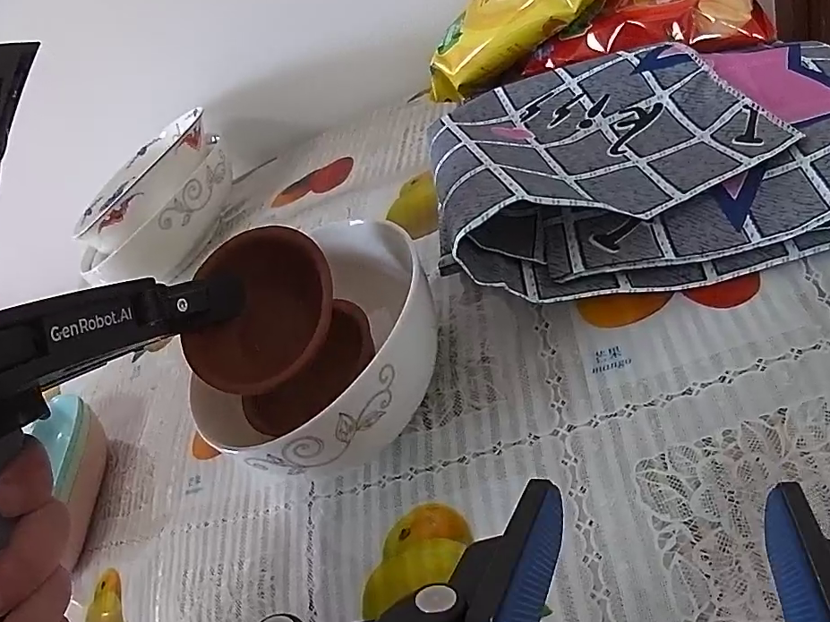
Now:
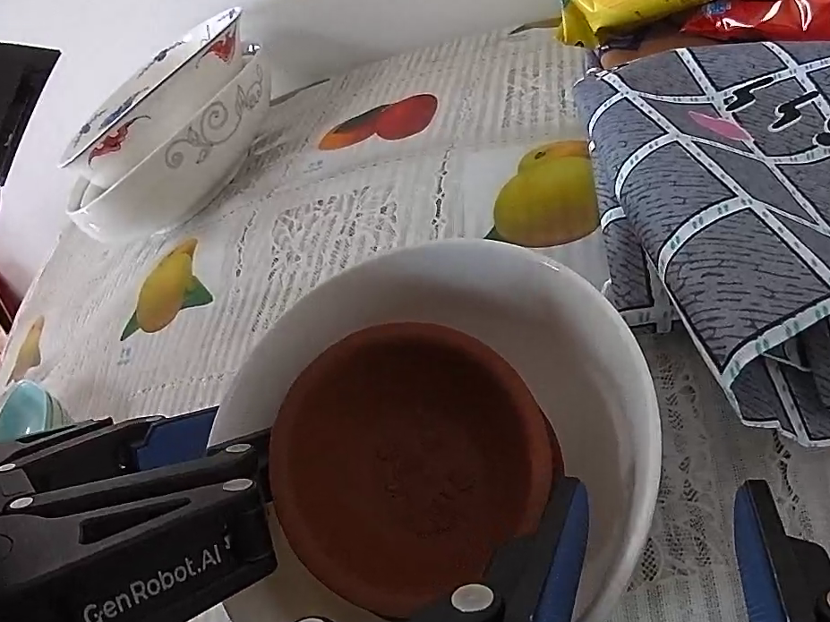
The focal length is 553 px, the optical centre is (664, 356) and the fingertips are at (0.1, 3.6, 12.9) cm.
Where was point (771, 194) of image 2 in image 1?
[524, 163]
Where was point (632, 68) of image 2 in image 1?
[462, 108]
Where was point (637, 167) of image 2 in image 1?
[441, 167]
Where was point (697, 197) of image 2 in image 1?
[463, 171]
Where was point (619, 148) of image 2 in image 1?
[437, 160]
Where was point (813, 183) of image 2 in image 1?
[569, 153]
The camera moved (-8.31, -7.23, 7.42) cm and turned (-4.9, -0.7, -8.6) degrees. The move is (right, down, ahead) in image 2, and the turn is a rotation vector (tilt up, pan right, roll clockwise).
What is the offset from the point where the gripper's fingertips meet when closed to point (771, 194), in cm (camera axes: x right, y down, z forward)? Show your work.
Same point in image 1: (524, 163)
Lens distortion: too large to triangulate
Depth ≈ 16.3 cm
Right of the camera ≈ 3.3 cm
Down from the camera ≈ -5.0 cm
From the fingertips = (right, down, depth) - fingertips = (3.3, -5.0, 16.3) - (0.1, 3.6, 12.9) = (3.2, -8.6, 3.4) cm
Would closing now pinch that exact spot? no
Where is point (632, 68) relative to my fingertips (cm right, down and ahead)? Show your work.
Same point in image 1: (462, 108)
Lens distortion: too large to triangulate
Depth ≈ 21.5 cm
Right of the camera ≈ -1.4 cm
Down from the camera ≈ -12.4 cm
From the fingertips = (right, down, depth) - fingertips = (-1.4, -12.4, 21.5) - (0.1, 3.6, 12.9) = (-1.5, -16.0, 8.6) cm
Would closing now pinch that exact spot? no
